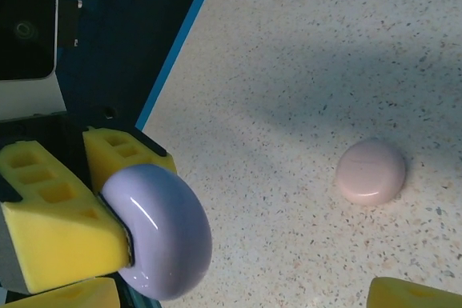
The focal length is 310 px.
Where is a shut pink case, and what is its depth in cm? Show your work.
Location: (369, 171)
Edge pixels: (337, 165), (405, 179)
Size in the image = √((405 - 337)² + (179 - 165)²) = 69 px
Real size ≈ 4.8 cm
Distance = focal length · real size / size in the image = 310 · 4.8 / 69 = 21.6 cm
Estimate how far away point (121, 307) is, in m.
0.443
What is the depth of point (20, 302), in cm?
7.5
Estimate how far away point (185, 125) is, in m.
0.486
